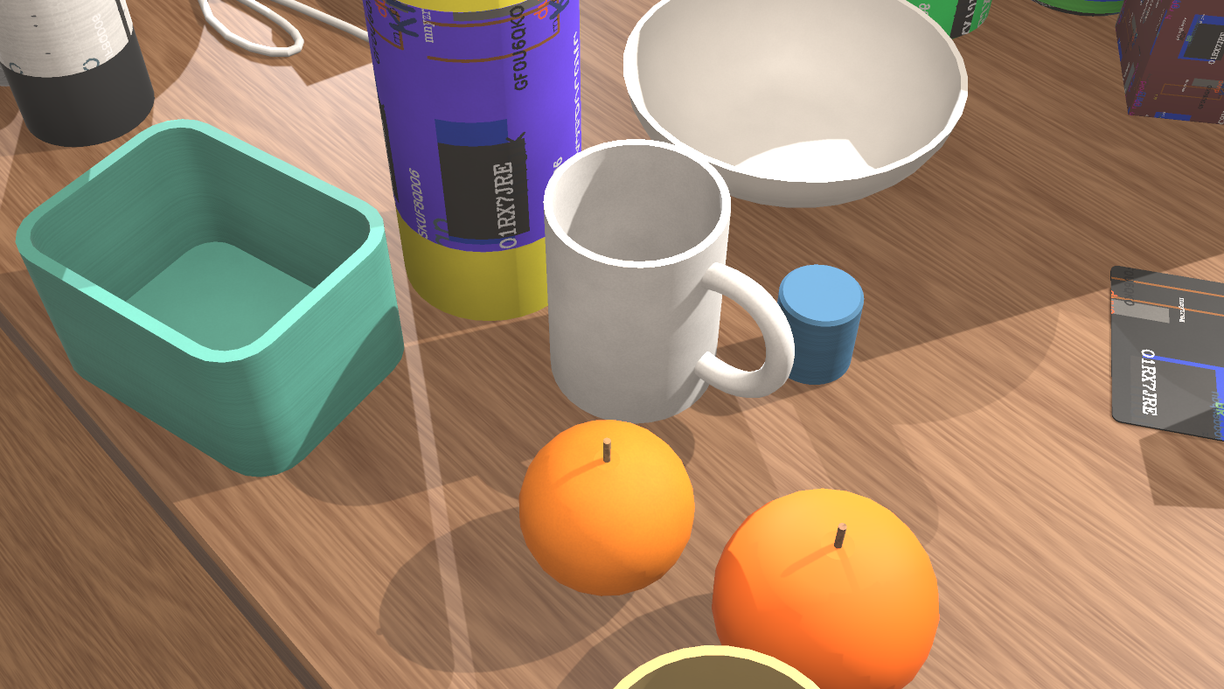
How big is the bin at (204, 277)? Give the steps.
Actual size ~ 13.7 cm
Edge pixels: (62, 189), (377, 384)
Apparent size = sqrt((377 - 62)**2 + (384 - 189)**2) = 370 px
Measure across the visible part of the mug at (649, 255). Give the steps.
Actual size ~ 10.5 cm
Edge pixels: (623, 140), (685, 409)
Apparent size = sqrt((685 - 623)**2 + (409 - 140)**2) = 276 px
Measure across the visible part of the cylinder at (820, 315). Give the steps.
Actual size ~ 4.6 cm
Edge pixels: (820, 265), (820, 384)
Apparent size = 384 - 265 = 119 px
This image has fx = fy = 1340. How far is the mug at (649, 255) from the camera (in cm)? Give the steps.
Distance = focal length * actual size / apparent size = 1340 * 10.5 / 276 = 51.0 cm
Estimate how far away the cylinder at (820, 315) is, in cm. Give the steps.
Distance = focal length * actual size / apparent size = 1340 * 4.6 / 119 = 51.8 cm
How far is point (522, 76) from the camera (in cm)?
46.0
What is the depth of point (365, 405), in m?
0.52
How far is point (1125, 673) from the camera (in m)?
0.45
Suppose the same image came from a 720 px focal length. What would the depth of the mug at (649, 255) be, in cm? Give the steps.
Distance = focal length * actual size / apparent size = 720 * 10.5 / 276 = 27.4 cm
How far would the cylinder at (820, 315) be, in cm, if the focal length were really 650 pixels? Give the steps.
Distance = focal length * actual size / apparent size = 650 * 4.6 / 119 = 25.1 cm
